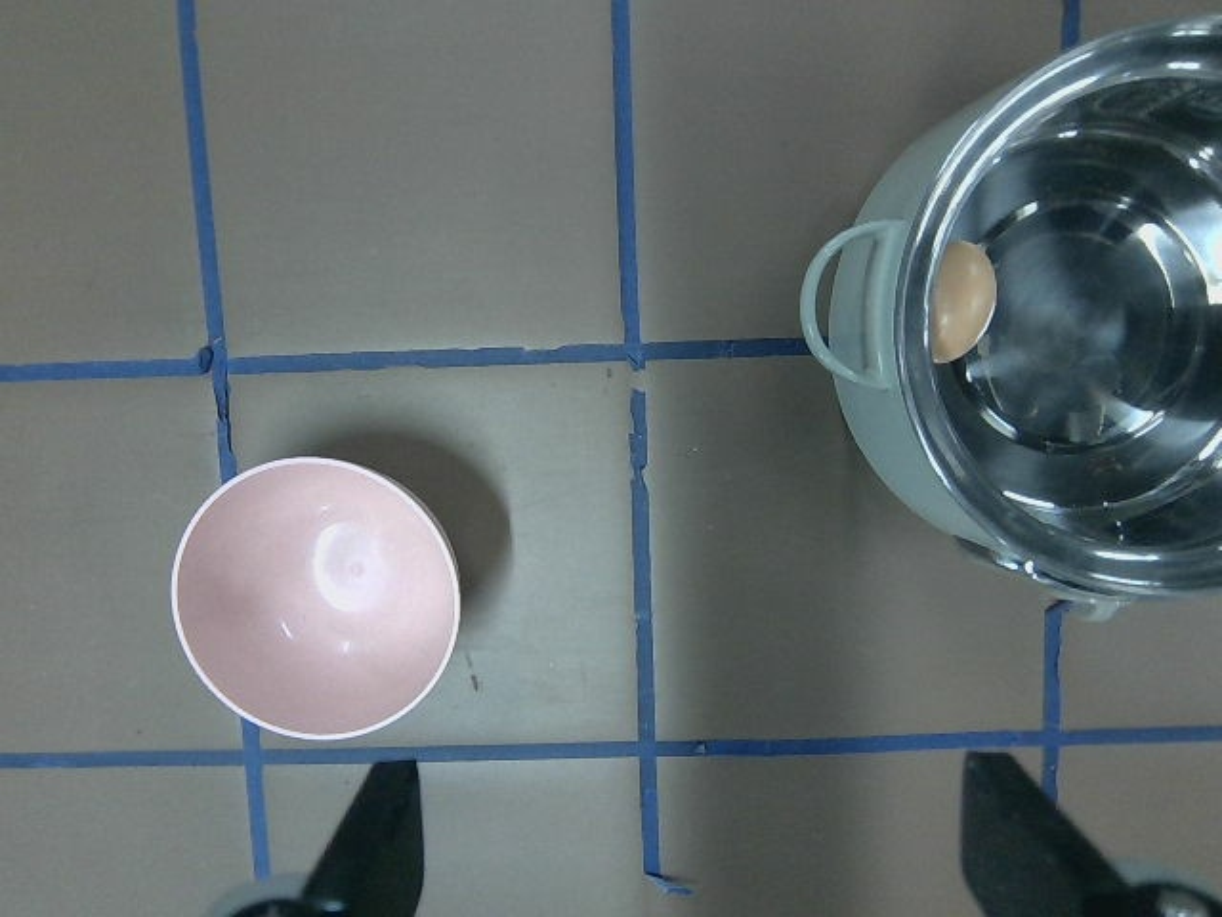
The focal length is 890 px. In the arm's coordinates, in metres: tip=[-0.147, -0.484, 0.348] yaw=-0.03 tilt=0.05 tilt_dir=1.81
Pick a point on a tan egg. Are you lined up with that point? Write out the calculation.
Tan egg: at (965, 287)
Where the gripper would land: (650, 518)
Error right in the picture ~ 0.151 m
Error up in the picture ~ 0.120 m
Picture right, in the arm's axes = (cos(yaw), sin(yaw)) = (cos(-0.03), sin(-0.03)) = (1.000, -0.030)
Picture up, in the arm's axes = (-sin(yaw), cos(yaw)) = (0.030, 1.000)
Move = error right * picture right + error up * picture up = 0.151 * (1.000, -0.030) + 0.120 * (0.030, 1.000) = (0.155, 0.115) m
New position = tip + move = (-0.147, -0.484) + (0.155, 0.115) = (0.008, -0.369) m
Distance to move = sqrt(0.155**2 + 0.115**2) = 0.193 m
Lined up (within 0.02 m)? 0.193 >= 0.02, so no
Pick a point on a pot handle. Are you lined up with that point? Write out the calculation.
Pot handle: at (888, 230)
Where the gripper would land: (650, 518)
Error right in the picture ~ 0.102 m
Error up in the picture ~ 0.139 m
Picture right, in the arm's axes = (cos(yaw), sin(yaw)) = (cos(-0.03), sin(-0.03)) = (1.000, -0.030)
Picture up, in the arm's axes = (-sin(yaw), cos(yaw)) = (0.030, 1.000)
Move = error right * picture right + error up * picture up = 0.102 * (1.000, -0.030) + 0.139 * (0.030, 1.000) = (0.106, 0.136) m
New position = tip + move = (-0.147, -0.484) + (0.106, 0.136) = (-0.041, -0.348) m
Distance to move = sqrt(0.106**2 + 0.136**2) = 0.172 m
Lined up (within 0.02 m)? 0.172 >= 0.02, so no
